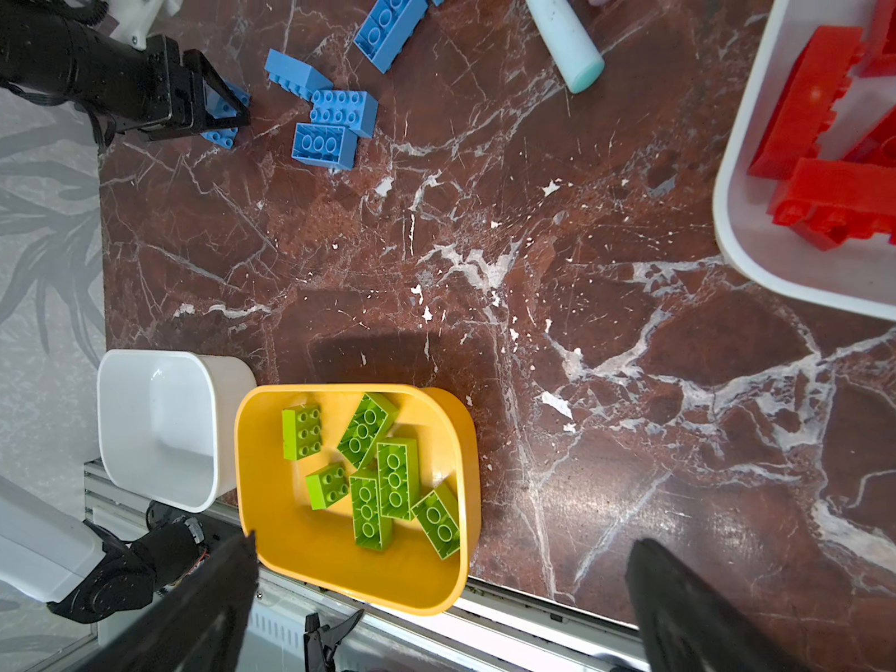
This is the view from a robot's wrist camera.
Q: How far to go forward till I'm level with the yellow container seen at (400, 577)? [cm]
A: 14.0 centimetres.
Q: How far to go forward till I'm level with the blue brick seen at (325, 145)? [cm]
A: 34.4 centimetres.
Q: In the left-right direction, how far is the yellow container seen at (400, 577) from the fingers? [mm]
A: 28 millimetres left.
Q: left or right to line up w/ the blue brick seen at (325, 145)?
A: Left.
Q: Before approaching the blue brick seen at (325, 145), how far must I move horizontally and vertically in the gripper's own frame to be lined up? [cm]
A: 10.2 centimetres left, then 7.8 centimetres up.
